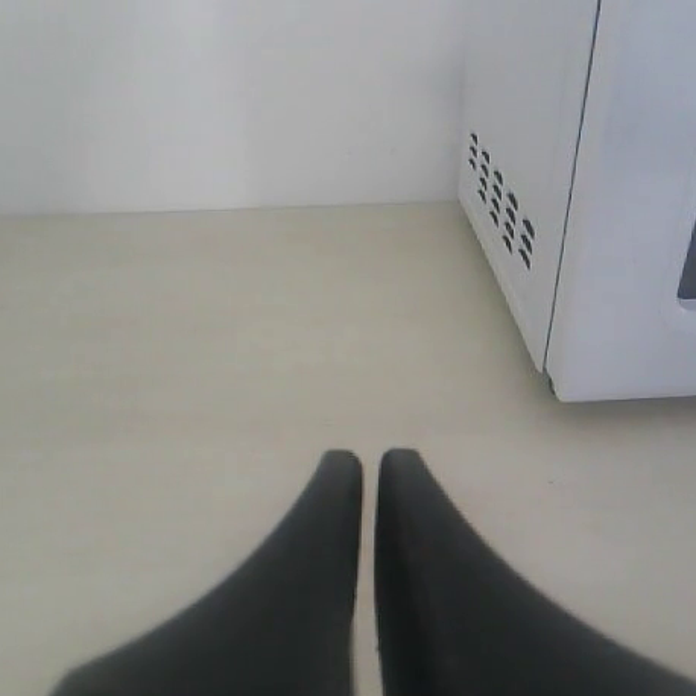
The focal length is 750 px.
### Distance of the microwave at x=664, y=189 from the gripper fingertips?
25.7 cm

